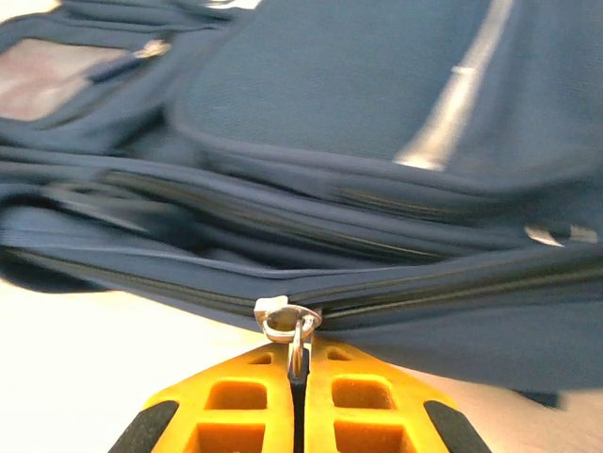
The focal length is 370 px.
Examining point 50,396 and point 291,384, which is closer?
point 291,384

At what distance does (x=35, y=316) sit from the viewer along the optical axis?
0.752ft

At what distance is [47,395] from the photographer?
20.4 centimetres

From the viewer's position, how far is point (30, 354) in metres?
0.22

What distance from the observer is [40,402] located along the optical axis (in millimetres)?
203

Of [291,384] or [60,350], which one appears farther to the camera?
[60,350]

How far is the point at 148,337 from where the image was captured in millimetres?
208

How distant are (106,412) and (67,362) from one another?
0.137ft

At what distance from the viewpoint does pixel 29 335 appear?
0.734 ft

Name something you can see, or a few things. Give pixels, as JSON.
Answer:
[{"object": "slider", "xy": [281, 315]}, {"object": "backpack", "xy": [377, 94]}]

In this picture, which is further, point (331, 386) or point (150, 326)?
point (150, 326)

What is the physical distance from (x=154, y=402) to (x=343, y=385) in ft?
0.11

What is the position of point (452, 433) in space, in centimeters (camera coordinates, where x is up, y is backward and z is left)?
(-3.2, -5.5, -2.3)

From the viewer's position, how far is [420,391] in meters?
0.07

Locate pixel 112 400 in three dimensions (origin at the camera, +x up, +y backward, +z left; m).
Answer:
(-0.094, -0.195, 0.102)

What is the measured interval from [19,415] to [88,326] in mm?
56

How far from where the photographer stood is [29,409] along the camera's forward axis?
20.3 cm

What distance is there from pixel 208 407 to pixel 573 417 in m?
0.17
